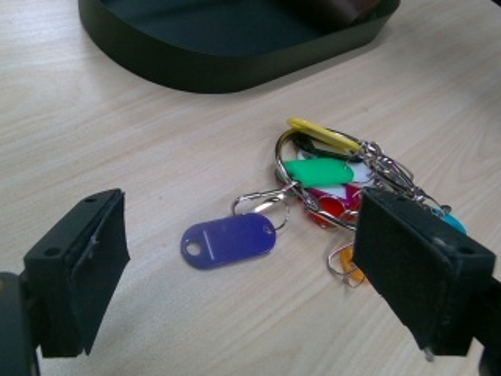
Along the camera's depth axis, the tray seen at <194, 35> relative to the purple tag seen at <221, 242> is farther.
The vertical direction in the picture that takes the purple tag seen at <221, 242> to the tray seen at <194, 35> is up.
